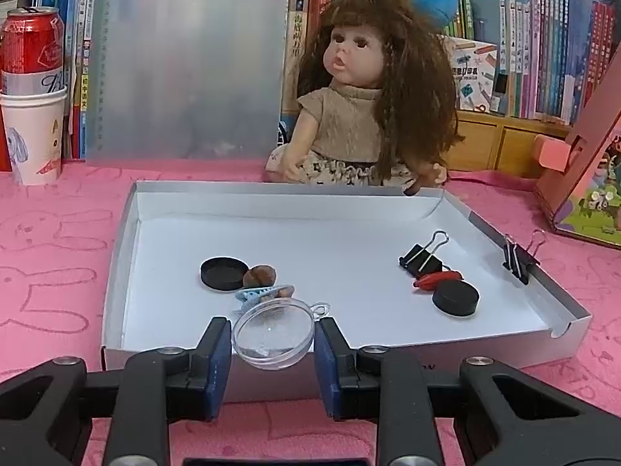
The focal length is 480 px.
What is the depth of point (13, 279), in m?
0.30
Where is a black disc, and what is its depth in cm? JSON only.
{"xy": [224, 273], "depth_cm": 33.0}
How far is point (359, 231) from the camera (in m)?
0.43
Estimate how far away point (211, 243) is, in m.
0.38
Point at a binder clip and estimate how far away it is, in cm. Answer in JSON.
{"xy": [423, 257], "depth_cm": 37.0}
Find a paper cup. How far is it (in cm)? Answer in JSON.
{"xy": [32, 111], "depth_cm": 43.2}
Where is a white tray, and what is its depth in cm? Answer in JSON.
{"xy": [177, 317], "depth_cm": 28.9}
